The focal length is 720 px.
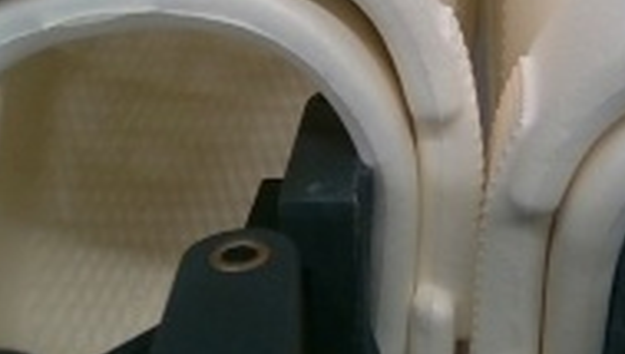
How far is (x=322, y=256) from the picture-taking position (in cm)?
7.9

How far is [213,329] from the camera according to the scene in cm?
6.5

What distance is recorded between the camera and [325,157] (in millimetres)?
84

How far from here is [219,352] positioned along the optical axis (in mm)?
62
